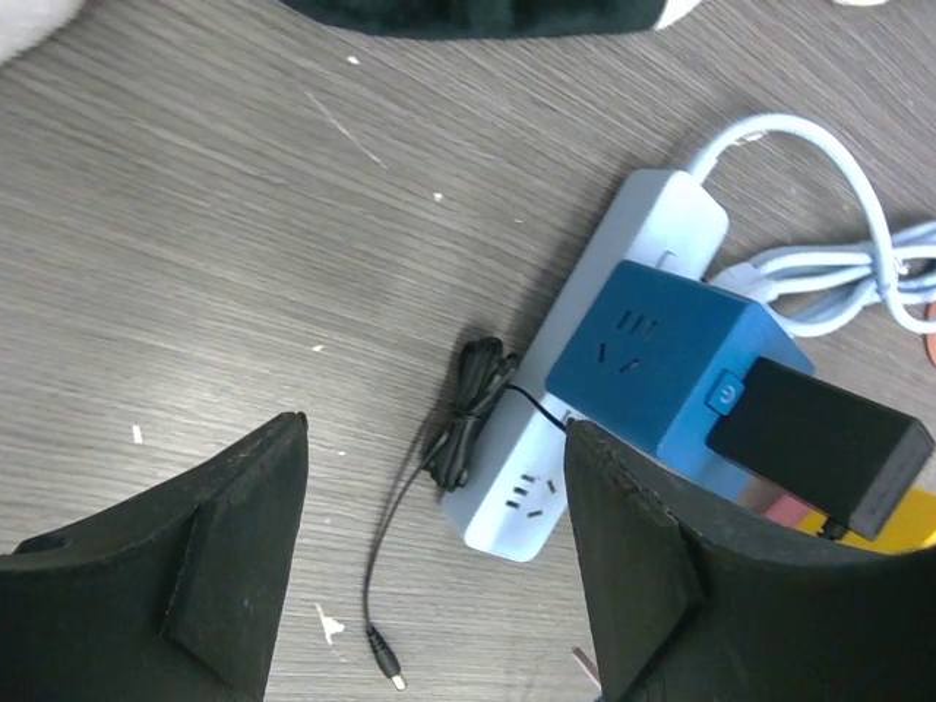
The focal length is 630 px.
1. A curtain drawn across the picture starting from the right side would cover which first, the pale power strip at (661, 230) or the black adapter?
the black adapter
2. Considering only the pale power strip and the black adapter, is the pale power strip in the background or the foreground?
the background
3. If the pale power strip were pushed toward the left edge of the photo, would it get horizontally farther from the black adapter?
yes
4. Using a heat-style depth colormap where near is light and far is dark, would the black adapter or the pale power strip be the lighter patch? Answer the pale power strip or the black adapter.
the black adapter
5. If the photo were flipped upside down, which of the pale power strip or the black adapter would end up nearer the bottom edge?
the pale power strip
